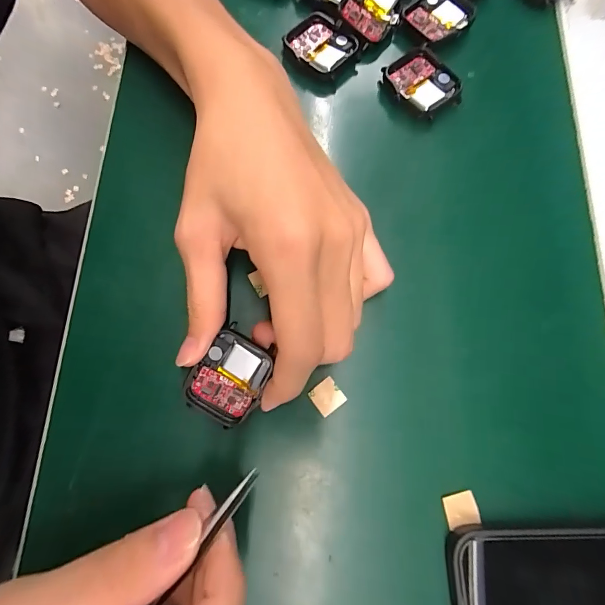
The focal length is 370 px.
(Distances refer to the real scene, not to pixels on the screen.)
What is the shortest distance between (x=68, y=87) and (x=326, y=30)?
3.933 ft

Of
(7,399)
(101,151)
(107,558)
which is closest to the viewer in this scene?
(107,558)

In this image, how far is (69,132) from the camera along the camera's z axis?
3.374ft

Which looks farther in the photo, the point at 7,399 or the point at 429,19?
the point at 7,399

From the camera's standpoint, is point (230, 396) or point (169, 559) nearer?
point (169, 559)

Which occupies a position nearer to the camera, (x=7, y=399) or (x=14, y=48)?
(x=7, y=399)

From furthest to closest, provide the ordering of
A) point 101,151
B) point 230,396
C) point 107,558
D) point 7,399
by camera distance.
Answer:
point 101,151, point 7,399, point 230,396, point 107,558

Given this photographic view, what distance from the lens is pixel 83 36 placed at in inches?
42.70

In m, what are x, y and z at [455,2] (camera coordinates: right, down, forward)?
(0.102, -0.202, 0.233)

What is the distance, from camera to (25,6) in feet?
3.792

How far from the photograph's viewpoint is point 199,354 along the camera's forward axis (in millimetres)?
181

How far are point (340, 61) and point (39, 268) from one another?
12.85 inches

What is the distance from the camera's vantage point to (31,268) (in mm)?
336

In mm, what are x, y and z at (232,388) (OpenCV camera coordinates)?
(-36, 43, 191)

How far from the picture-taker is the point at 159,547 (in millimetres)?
140

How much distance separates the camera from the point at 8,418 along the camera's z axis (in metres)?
0.328

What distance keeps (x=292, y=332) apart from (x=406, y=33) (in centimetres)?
22.0

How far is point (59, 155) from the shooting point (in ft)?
3.343

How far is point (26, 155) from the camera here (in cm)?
101.7

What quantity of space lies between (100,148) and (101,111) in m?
0.125

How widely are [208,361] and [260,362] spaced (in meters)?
0.027

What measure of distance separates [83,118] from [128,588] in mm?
1261

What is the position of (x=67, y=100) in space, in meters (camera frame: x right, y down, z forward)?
(-0.718, -0.618, 1.032)
